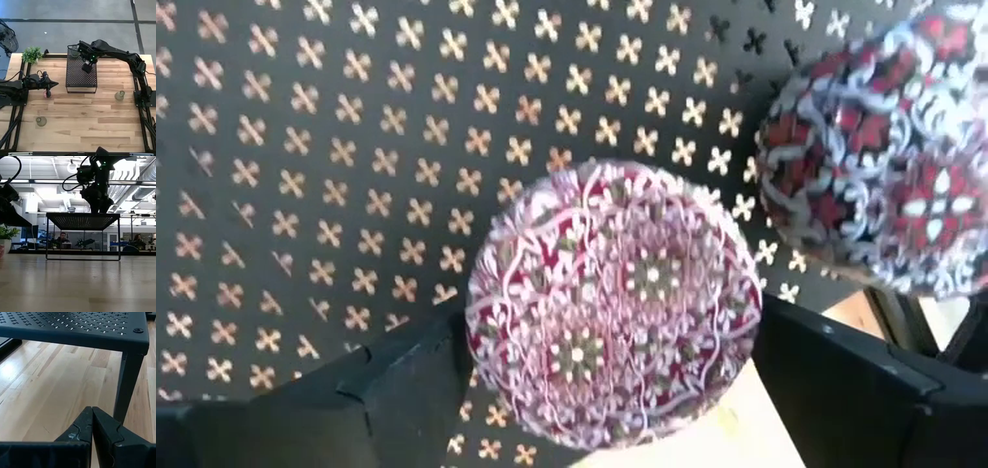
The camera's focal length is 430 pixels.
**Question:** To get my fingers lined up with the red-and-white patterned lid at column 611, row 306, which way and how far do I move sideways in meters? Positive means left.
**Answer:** +0.004

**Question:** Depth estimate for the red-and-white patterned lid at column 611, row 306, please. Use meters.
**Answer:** 0.085

